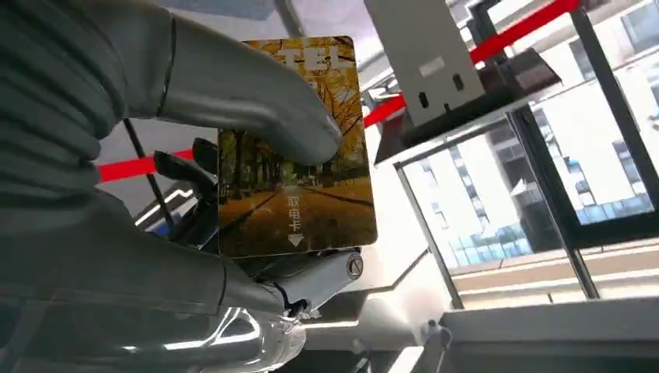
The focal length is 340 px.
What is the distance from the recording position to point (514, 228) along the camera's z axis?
3.456 meters

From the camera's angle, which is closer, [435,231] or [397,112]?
[397,112]

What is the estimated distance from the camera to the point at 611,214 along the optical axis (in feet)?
9.237

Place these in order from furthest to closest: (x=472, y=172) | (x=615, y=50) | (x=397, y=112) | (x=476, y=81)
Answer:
(x=472, y=172) > (x=615, y=50) > (x=397, y=112) > (x=476, y=81)

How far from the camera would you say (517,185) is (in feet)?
10.871

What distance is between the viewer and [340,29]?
2.449 metres

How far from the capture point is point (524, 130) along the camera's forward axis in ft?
9.943

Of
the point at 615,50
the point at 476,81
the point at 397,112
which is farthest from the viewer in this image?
the point at 615,50

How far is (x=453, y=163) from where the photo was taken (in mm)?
3635

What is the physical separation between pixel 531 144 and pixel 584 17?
41.70 inches

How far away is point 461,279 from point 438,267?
33.0cm

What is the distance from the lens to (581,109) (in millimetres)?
2792

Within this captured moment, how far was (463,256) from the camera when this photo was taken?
12.674 ft

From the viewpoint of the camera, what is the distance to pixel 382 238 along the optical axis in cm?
334.9

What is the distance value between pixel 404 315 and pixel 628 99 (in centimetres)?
256.9

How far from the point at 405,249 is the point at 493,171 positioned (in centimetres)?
120.6

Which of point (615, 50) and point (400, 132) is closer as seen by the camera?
point (400, 132)

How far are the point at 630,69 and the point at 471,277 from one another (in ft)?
8.049

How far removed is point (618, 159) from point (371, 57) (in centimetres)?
231.3

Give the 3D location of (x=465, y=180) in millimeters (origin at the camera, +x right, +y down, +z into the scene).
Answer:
(1458, -93, 3604)

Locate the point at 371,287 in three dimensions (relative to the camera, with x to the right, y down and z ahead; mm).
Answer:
(414, 997, 3396)

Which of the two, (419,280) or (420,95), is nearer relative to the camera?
(420,95)

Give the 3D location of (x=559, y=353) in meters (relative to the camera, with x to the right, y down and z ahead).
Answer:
(2.002, 1.441, 2.908)
